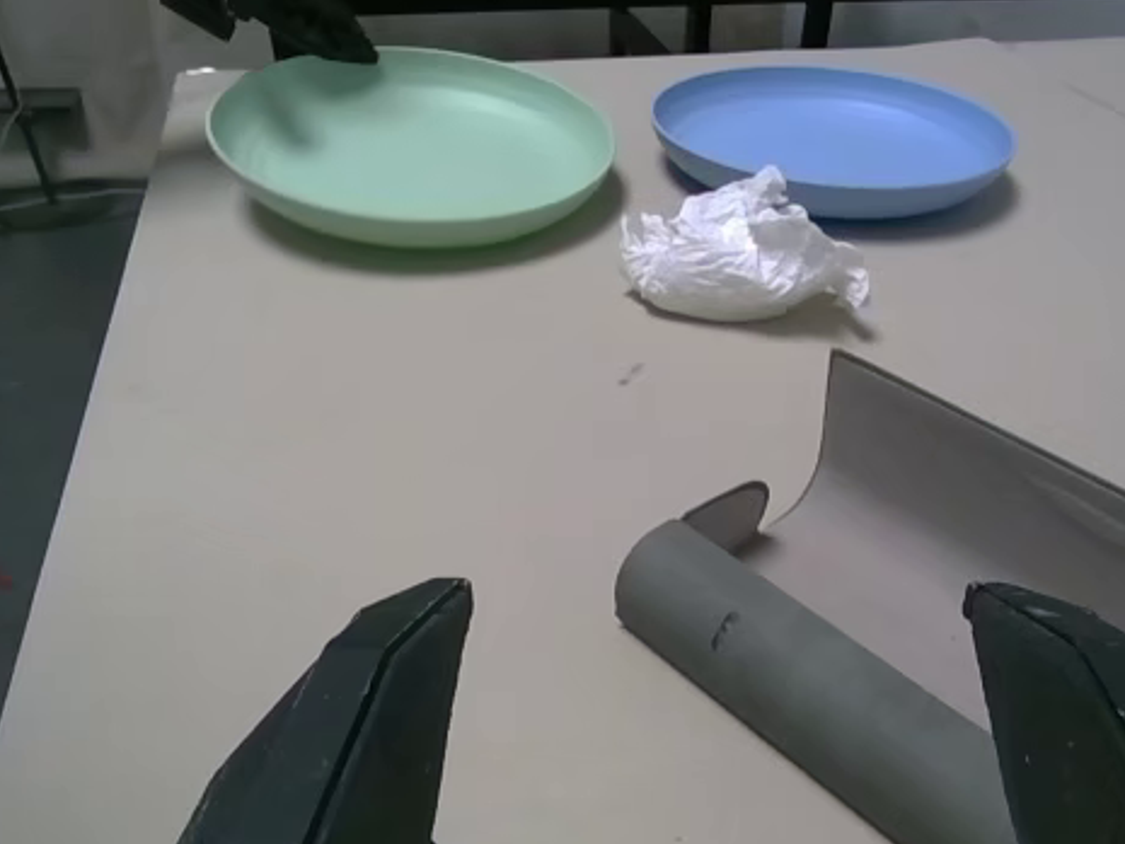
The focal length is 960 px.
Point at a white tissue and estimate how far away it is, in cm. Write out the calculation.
Position in the image: (741, 257)
Endpoints: (621, 260), (826, 236)
Apparent size = √((826 − 621)² + (260 − 236)²) = 206 px
Real size ≈ 8.0 cm
Depth = focal length × real size ÷ apparent size = 960 × 8.0 ÷ 206 = 37.3 cm
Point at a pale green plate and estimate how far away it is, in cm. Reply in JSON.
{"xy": [429, 148], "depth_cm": 51.0}
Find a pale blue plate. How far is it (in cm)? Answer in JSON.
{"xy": [864, 143], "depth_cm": 53.4}
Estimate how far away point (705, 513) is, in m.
0.26
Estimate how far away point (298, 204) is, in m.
0.40
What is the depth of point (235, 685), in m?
0.23
